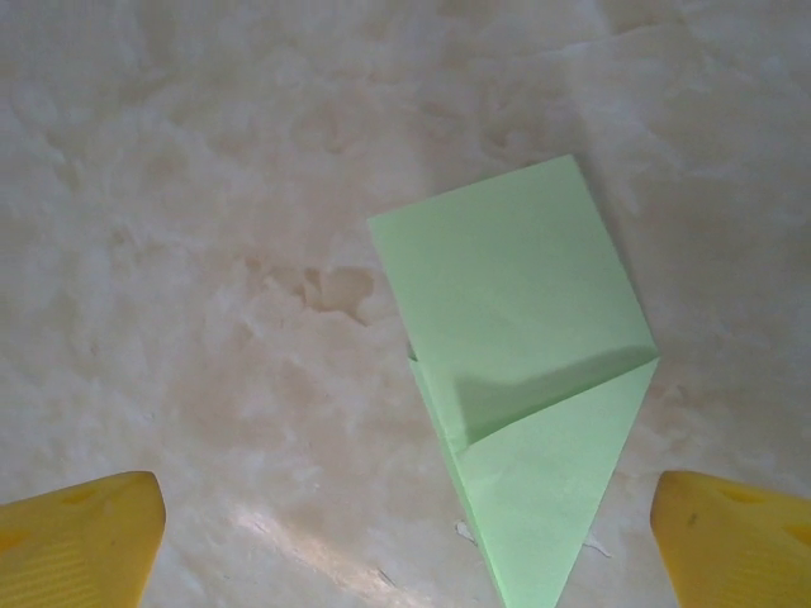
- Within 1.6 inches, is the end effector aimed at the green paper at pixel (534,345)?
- No
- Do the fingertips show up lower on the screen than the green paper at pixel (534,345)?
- Yes
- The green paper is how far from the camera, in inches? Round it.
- 9 inches
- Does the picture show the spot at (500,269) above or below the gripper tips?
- Above
